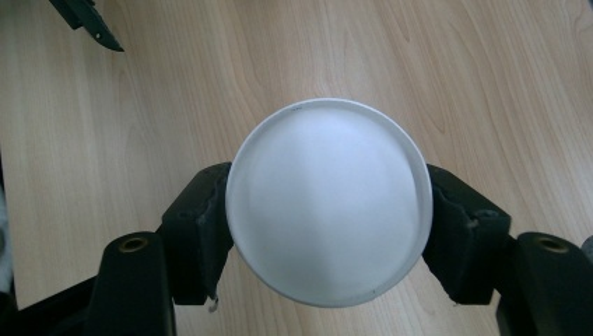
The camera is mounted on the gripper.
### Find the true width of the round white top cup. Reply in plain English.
Around 5.4 cm, I'd say.

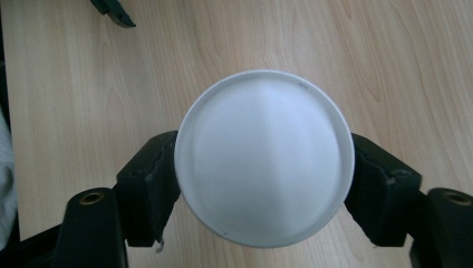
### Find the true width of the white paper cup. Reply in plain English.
Around 5.7 cm, I'd say.

